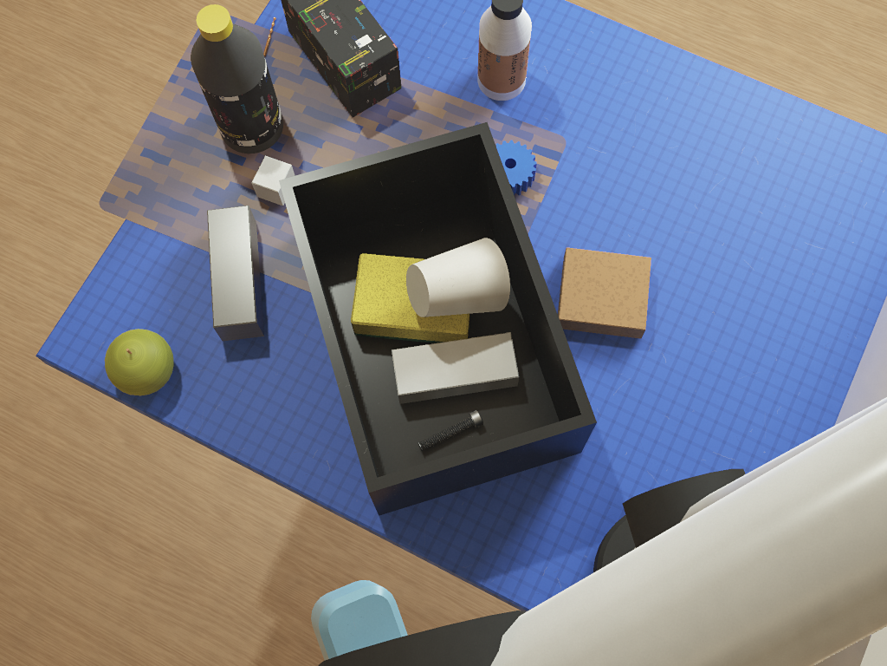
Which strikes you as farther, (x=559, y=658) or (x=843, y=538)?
(x=559, y=658)

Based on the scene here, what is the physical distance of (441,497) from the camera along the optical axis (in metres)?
0.997

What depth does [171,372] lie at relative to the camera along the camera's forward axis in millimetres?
1012

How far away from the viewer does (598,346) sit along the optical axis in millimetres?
1042

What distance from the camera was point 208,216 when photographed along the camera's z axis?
104.4cm

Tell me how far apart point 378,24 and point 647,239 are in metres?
0.348

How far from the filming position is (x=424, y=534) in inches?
38.81

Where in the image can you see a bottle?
(236, 82)

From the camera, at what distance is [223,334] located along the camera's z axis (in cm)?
102.9

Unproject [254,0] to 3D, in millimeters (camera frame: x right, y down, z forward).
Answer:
(-391, -686, 2194)

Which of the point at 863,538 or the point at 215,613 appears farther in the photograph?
the point at 215,613

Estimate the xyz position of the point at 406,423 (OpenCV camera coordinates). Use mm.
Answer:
(-35, 87, 1016)

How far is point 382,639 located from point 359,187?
0.520 meters

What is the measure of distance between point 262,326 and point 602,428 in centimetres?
34.5

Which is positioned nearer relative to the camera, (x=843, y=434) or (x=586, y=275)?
(x=843, y=434)

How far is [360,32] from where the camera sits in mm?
1070

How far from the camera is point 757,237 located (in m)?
1.077

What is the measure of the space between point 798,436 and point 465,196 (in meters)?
0.403
